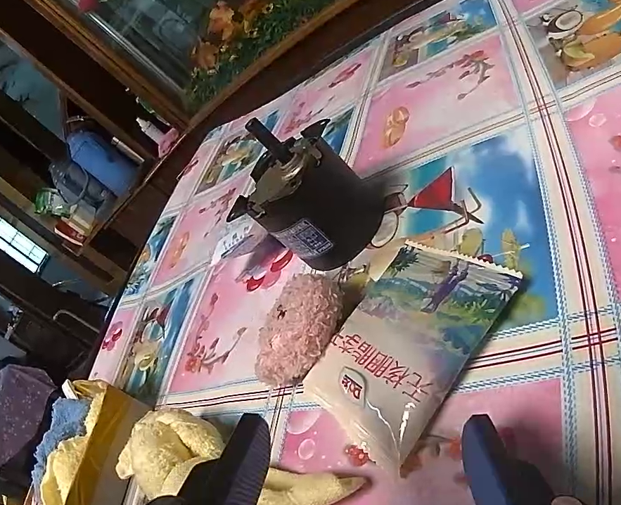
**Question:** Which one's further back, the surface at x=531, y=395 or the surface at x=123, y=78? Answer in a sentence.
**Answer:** Of the surface at x=531, y=395 and the surface at x=123, y=78, the more remote from the camera is the surface at x=123, y=78.

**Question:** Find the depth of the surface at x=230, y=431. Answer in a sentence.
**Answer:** The distance between the lens and the surface at x=230, y=431 is 9 inches.

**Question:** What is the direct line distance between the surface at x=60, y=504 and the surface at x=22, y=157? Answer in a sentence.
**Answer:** In the real scene, the surface at x=60, y=504 and the surface at x=22, y=157 are separated by 90 inches, point to point.

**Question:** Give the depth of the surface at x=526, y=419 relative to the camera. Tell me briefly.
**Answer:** The depth of the surface at x=526, y=419 is 5 inches.

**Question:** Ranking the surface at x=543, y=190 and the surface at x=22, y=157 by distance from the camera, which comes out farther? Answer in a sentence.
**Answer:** Comparing the surface at x=543, y=190 with the surface at x=22, y=157, the object at greater depth is the surface at x=22, y=157.

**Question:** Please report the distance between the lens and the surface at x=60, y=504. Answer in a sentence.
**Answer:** In camera coordinates, the surface at x=60, y=504 has a depth of 11 inches.

